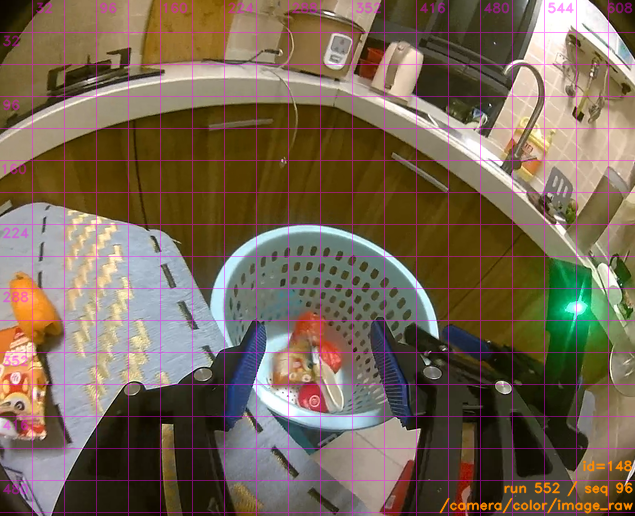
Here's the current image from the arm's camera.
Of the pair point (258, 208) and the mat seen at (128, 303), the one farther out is point (258, 208).
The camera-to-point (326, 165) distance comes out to sixty-four centimetres.
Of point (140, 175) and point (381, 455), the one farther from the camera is point (381, 455).
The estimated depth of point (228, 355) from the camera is nine centimetres.
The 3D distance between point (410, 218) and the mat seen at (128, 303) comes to fifty-four centimetres.
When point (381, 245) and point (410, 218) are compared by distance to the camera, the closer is point (410, 218).
